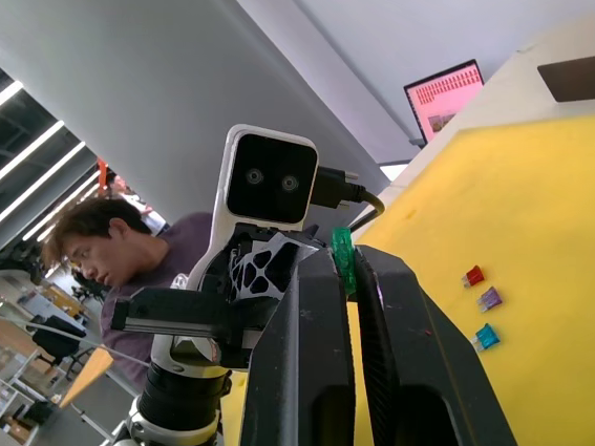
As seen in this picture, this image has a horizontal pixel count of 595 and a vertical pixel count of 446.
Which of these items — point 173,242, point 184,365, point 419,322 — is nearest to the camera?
point 419,322

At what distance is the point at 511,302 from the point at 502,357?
0.170 ft

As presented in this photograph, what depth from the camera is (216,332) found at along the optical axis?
15.9 cm

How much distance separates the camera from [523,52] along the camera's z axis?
82.4 centimetres

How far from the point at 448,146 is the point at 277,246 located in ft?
1.950

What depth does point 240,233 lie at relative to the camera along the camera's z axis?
7.83 inches

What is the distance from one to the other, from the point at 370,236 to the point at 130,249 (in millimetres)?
577

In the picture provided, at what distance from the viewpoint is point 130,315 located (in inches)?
6.07

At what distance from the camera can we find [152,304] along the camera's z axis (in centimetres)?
15.7

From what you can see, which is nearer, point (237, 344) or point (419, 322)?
point (419, 322)

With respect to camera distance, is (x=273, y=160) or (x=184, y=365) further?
(x=184, y=365)

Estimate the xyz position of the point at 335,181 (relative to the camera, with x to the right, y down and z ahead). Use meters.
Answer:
(0.021, -0.023, 0.228)

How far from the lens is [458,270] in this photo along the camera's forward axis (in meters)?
0.400

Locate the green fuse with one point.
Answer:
(341,259)

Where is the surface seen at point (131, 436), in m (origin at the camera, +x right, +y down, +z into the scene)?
(-0.117, 0.150, 0.290)

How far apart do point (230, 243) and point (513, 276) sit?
0.257 m

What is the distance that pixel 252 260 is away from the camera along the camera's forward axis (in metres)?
0.170

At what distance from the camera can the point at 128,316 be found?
0.154 m
